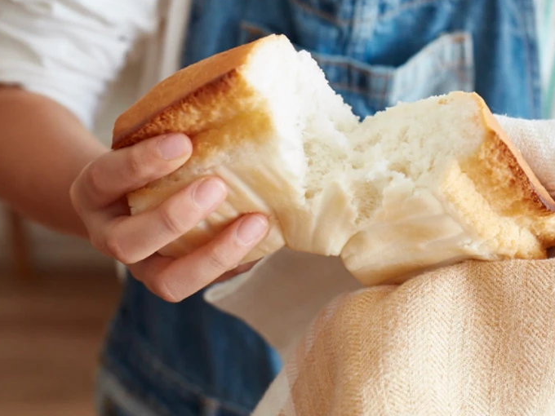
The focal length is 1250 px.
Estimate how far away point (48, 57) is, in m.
0.65
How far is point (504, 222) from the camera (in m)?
0.52
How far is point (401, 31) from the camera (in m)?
0.68
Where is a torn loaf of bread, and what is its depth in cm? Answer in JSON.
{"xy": [346, 165], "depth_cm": 52.5}
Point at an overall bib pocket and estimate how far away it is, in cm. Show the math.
Pixel: (391, 81)
Edge pixels: (241, 42), (473, 75)
Apparent span = √((473 - 241)² + (75 - 42)²) = 234 px
Actual span ≈ 12.5 cm
Distance from the camera = focal length × actual span / apparent span = 1250 × 12.5 / 234 = 66.8 cm
